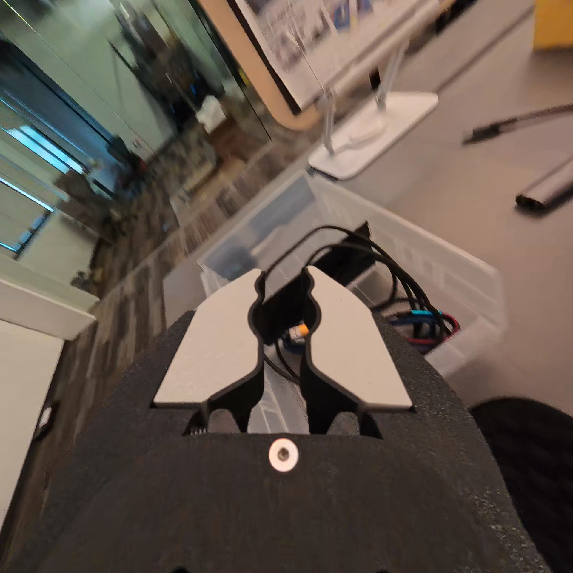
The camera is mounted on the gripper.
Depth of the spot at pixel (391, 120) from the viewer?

Roughly 473 millimeters.

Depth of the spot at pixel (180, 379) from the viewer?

Roughly 68 millimeters.

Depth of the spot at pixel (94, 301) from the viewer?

Roughly 2917 millimeters.

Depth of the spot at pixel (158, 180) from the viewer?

Roughly 4619 millimeters.

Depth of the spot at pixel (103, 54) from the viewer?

Roughly 4668 millimeters.

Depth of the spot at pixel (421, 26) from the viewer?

Roughly 346 millimeters.

